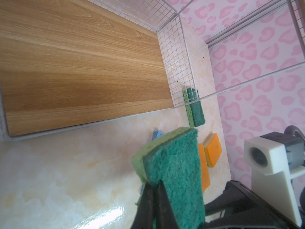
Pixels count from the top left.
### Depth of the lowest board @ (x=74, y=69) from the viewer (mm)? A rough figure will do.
180

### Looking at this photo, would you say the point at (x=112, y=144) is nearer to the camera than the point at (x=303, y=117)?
Yes

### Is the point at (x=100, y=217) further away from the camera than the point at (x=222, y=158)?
No

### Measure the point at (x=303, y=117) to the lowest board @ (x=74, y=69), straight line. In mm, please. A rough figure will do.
752

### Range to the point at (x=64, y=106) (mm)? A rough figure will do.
164

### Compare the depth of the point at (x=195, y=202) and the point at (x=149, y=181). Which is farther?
point at (x=195, y=202)

